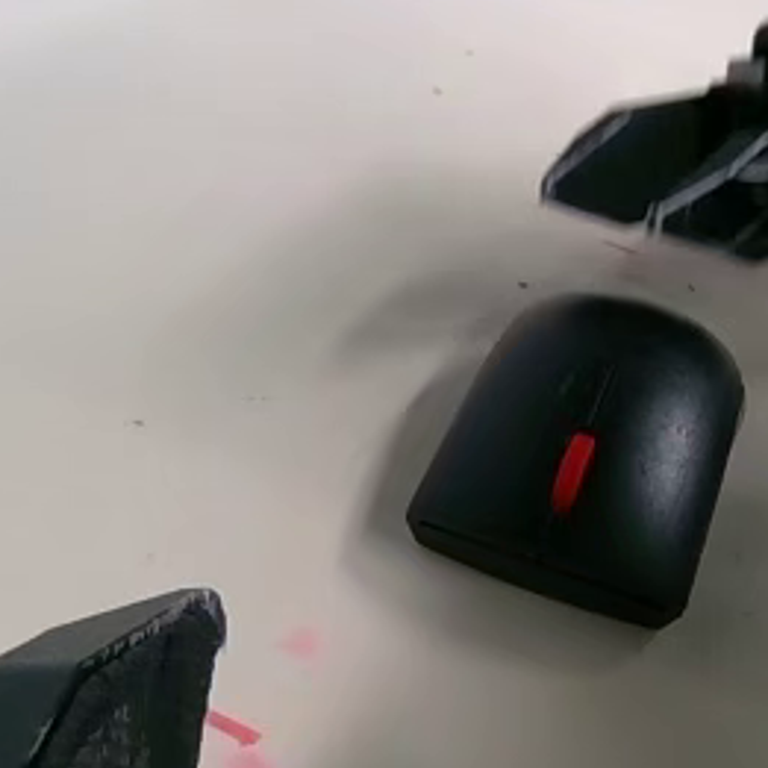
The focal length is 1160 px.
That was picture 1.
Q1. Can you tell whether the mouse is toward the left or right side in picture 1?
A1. right

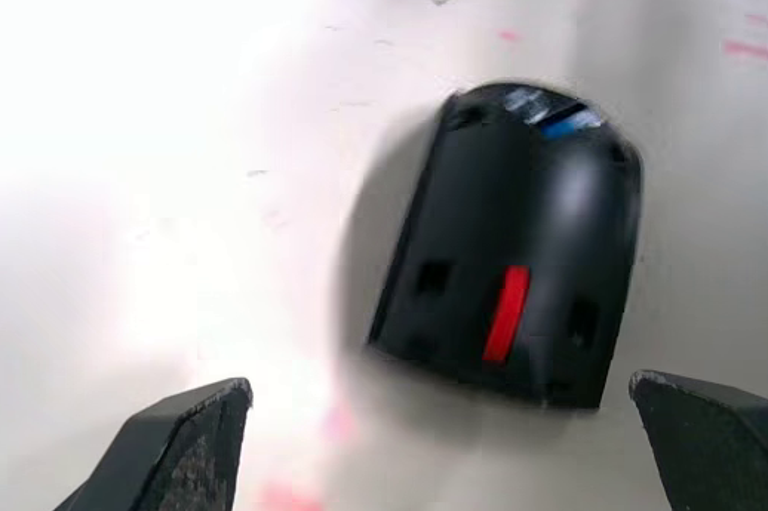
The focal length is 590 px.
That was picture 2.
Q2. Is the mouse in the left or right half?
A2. right

